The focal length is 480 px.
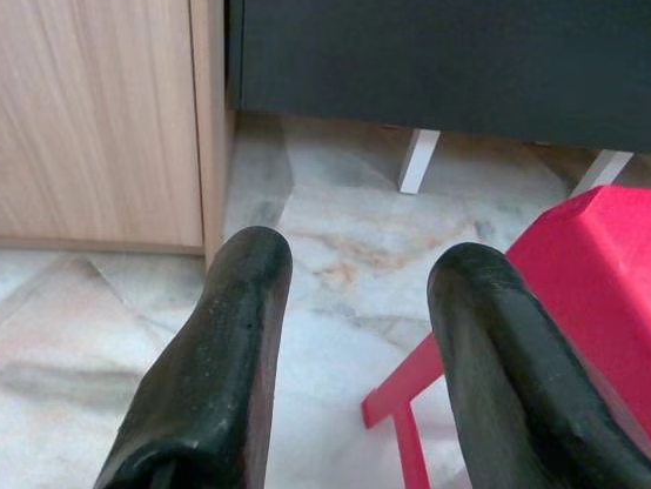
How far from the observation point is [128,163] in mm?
573

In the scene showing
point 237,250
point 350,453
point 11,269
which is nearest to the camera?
point 237,250

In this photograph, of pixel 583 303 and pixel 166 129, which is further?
pixel 166 129

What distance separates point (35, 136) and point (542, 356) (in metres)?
0.613

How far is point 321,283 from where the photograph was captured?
800mm

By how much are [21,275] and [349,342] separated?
0.509 m

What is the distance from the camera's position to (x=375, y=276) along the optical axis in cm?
82.9

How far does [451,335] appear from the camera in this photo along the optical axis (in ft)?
0.303

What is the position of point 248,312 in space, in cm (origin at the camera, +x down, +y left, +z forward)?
(1.0, 1.1, 7.0)

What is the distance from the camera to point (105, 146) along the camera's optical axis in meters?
0.553

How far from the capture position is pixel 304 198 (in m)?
0.936

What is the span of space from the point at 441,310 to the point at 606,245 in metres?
0.248

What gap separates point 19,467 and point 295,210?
567 mm

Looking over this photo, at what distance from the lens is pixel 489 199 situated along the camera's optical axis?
1.025 metres

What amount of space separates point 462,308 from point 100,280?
74.8cm

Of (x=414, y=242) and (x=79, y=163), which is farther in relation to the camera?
(x=414, y=242)

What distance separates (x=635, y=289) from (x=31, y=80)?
56.5 cm

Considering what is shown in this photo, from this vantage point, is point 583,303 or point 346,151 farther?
point 346,151

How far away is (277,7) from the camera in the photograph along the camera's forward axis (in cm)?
60.4

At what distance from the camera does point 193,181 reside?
1.964 ft

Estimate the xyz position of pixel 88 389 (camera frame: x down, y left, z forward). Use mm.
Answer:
(191, 312, 621)

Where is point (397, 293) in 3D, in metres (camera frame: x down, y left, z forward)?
(0.083, -0.122, 0.813)

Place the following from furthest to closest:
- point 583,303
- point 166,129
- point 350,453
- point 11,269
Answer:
point 11,269, point 350,453, point 166,129, point 583,303
